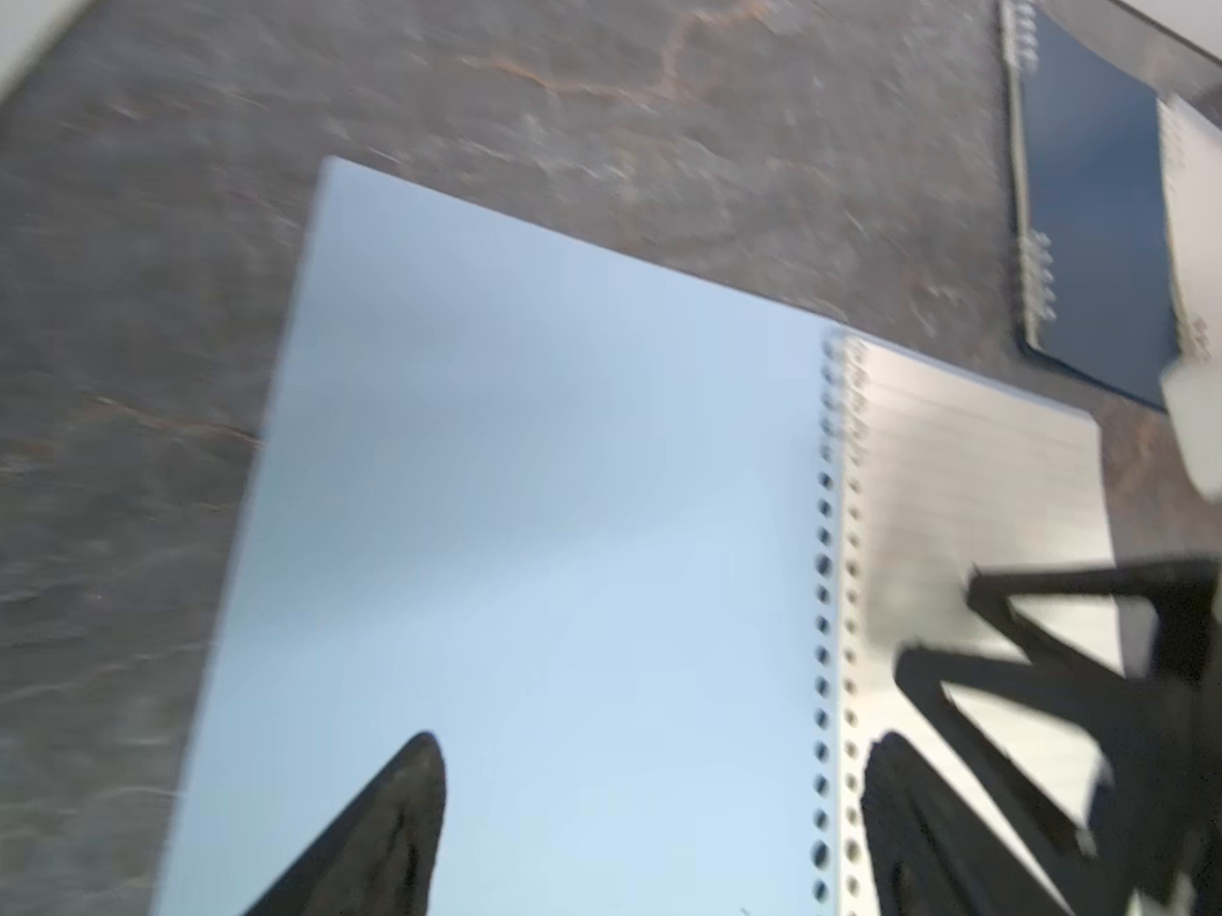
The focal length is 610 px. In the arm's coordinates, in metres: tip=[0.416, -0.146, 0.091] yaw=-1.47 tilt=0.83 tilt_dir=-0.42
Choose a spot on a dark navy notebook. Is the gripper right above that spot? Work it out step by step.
Dark navy notebook: pixel (1097, 213)
Going straight down, the gripper lands at: (513, 669)
Error right in the picture ≈ 0.336 m
Error up in the picture ≈ 0.210 m
Picture right, in the arm's axes = (cos(yaw), sin(yaw)) = (cos(-1.47), sin(-1.47)) = (0.101, -0.995)
Picture up, in the arm's axes = (-sin(yaw), cos(yaw)) = (0.995, 0.101)
Move = error right × picture right + error up × picture up = 0.336 × (0.101, -0.995) + 0.210 × (0.995, 0.101) = (0.243, -0.313) m
New position = tip + move = (0.416, -0.146) + (0.243, -0.313) = (0.659, -0.459) m
Length of the move = √(0.243² + (-0.313)²) = 0.396 m
Lined up (within 0.02 m)? 0.396 ≥ 0.02, so no
